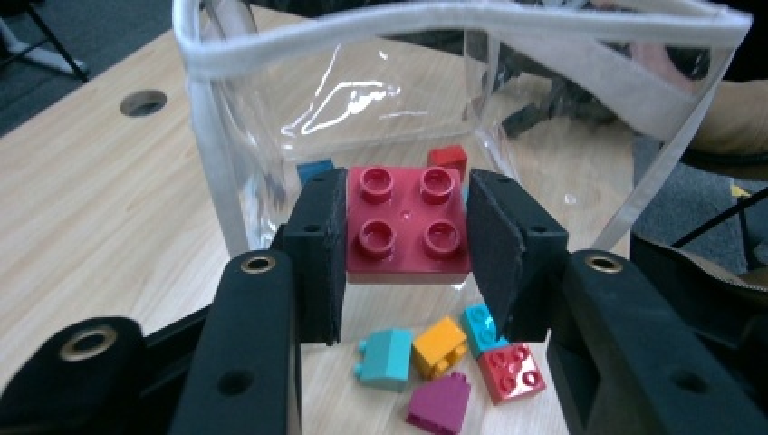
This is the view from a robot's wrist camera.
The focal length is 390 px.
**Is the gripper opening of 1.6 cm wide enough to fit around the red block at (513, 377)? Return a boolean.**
False

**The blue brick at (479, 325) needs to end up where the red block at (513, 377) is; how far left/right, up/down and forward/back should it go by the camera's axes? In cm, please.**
right by 1.6, then down by 2.7, then back by 2.3

